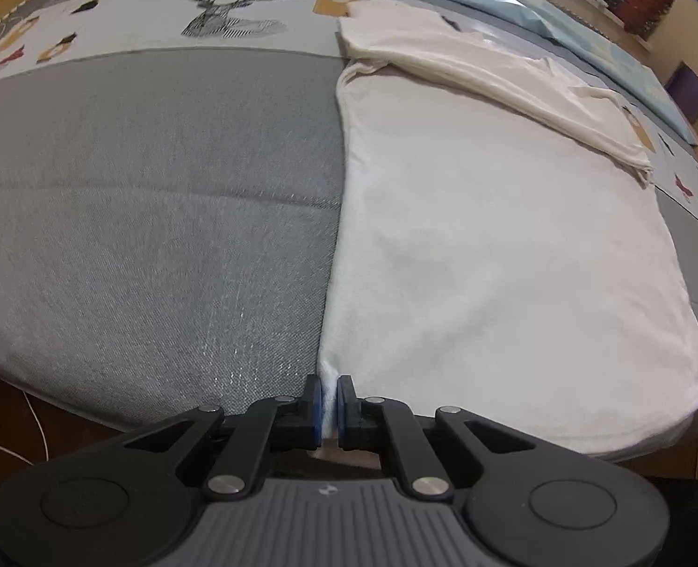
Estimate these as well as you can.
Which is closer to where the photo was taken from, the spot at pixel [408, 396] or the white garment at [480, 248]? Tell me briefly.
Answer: Looks like the spot at pixel [408, 396].
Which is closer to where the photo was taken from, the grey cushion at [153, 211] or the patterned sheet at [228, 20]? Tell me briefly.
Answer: Looks like the grey cushion.
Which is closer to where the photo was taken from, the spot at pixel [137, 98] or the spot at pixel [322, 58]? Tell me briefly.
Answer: Looks like the spot at pixel [137, 98].
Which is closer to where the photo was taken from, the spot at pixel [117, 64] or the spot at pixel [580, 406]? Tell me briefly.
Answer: Looks like the spot at pixel [580, 406].
